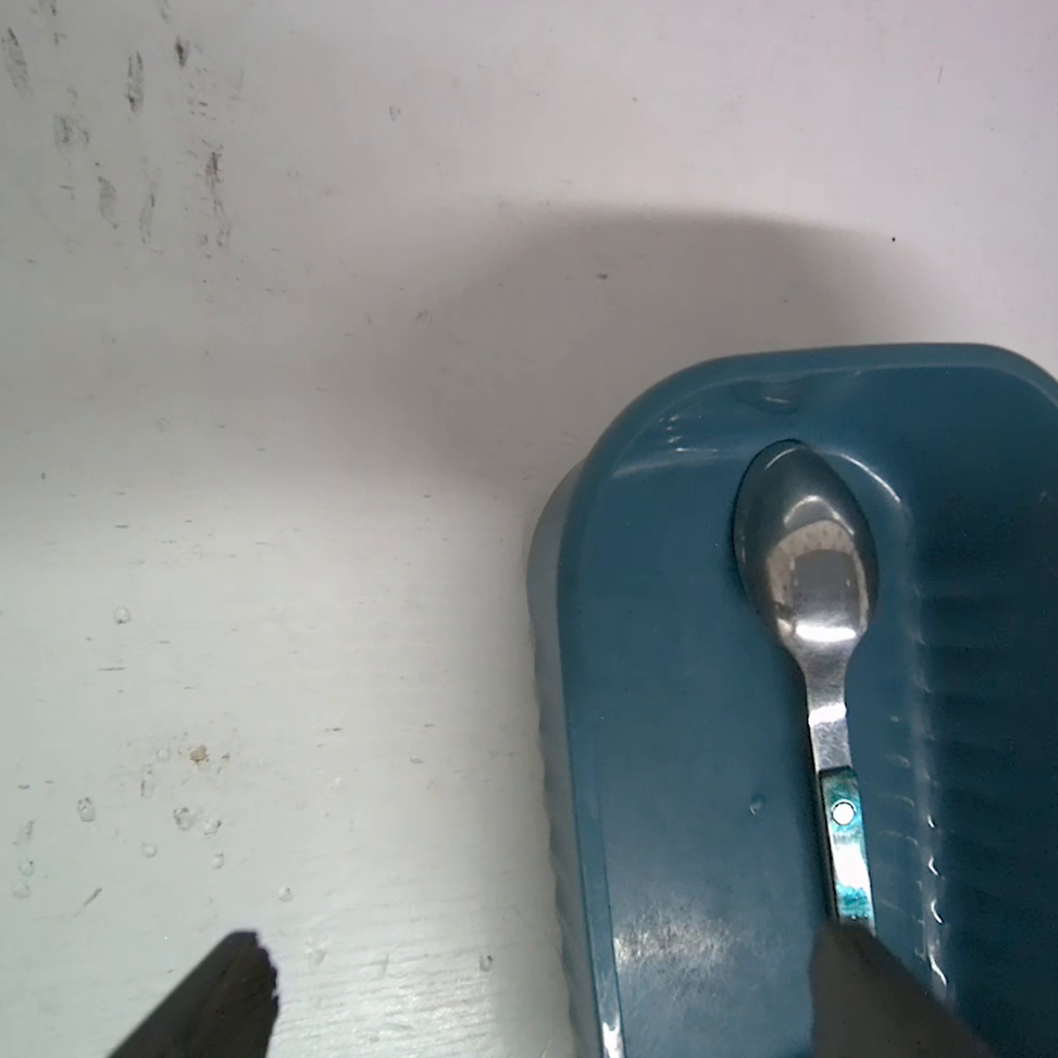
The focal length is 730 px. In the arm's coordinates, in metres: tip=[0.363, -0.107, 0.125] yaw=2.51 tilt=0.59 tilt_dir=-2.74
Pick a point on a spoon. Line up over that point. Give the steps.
Spoon: pixel (798, 527)
Where the gripper would land: (420, 753)
Gap right in the picture ≈ 0.112 m
Gap up in the picture ≈ 0.061 m
Picture right, in the arm's axes = (cos(yaw), sin(yaw)) = (cos(2.51), sin(2.51)) = (-0.807, 0.590)
Picture up, in the arm's axes = (-sin(yaw), cos(yaw)) = (-0.590, -0.807)
Move = gap right × picture right + gap up × picture up = 0.112 × (-0.807, 0.590) + 0.061 × (-0.590, -0.807) = (-0.126, 0.017) m
Target = tip + move = (0.363, -0.107) + (-0.126, 0.017) = (0.237, -0.090) m
Length of the move = √((-0.126)² + 0.017²) = 0.127 m
Lined up before moving (within 0.02 m)? 0.127 ≥ 0.02, so no
